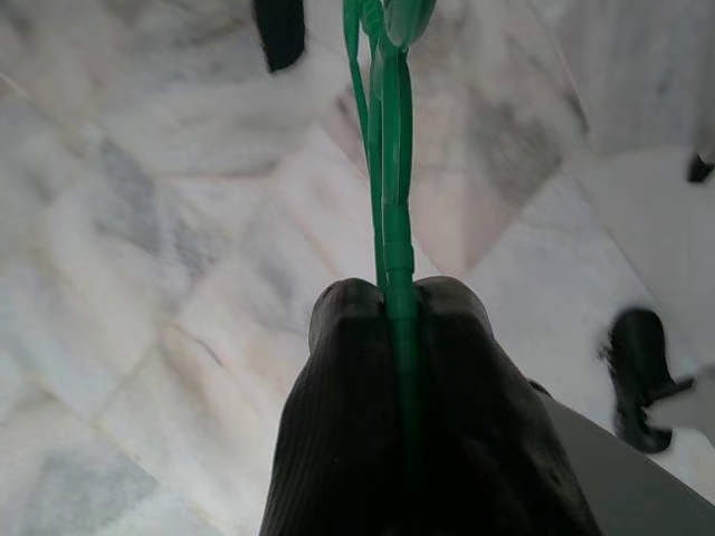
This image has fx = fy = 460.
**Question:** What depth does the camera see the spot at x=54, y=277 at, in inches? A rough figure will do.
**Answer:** Approximately 28 inches.

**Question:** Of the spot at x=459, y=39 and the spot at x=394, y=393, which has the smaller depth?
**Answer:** The spot at x=394, y=393, by the look of it.

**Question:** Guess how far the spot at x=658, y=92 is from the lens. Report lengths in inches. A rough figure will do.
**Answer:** Somewhere near 25 inches.

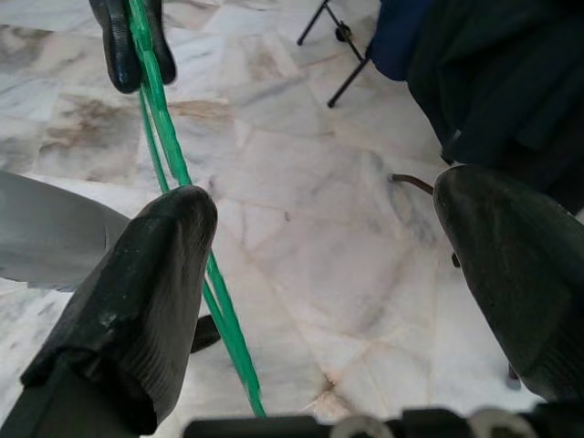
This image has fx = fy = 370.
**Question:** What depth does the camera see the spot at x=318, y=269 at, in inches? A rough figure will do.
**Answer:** Approximately 35 inches.

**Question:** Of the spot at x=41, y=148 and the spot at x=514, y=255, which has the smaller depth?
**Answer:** The spot at x=514, y=255, by the look of it.

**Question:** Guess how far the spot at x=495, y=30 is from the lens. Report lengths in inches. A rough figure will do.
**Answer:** Somewhere near 15 inches.

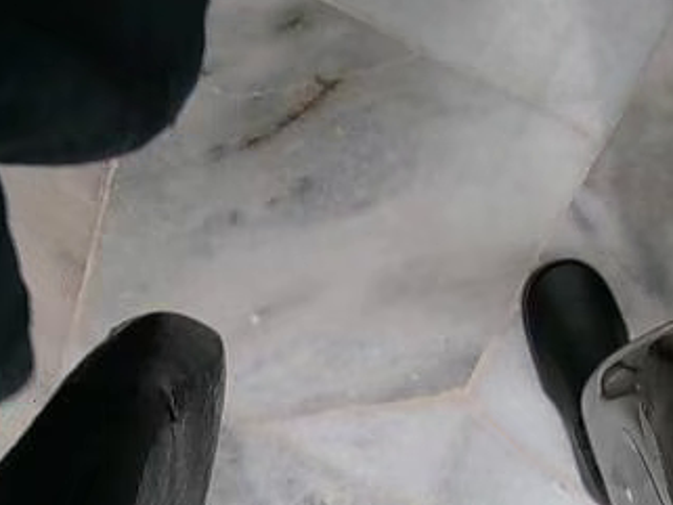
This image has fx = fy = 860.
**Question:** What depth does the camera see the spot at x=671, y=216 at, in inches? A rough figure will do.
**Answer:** Approximately 24 inches.

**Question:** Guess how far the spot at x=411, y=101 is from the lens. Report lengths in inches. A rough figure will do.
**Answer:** Somewhere near 25 inches.

